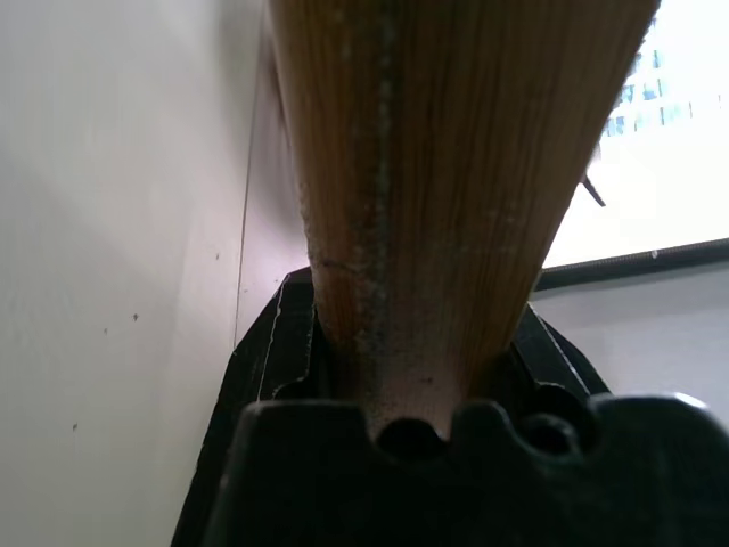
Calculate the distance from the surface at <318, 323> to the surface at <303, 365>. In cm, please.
In the real scene, the surface at <318, 323> and the surface at <303, 365> are separated by 1.0 cm, point to point.
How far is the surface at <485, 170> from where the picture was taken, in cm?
The surface at <485, 170> sits 5.6 cm from the camera.
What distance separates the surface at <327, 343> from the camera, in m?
In this image, the depth of the surface at <327, 343> is roughly 0.069 m.
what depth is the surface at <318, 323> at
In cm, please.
Along the camera's viewing axis, the surface at <318, 323> is 7.3 cm out.
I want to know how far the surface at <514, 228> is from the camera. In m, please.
In this image, the depth of the surface at <514, 228> is roughly 0.062 m.
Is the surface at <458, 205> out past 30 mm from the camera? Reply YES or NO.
YES
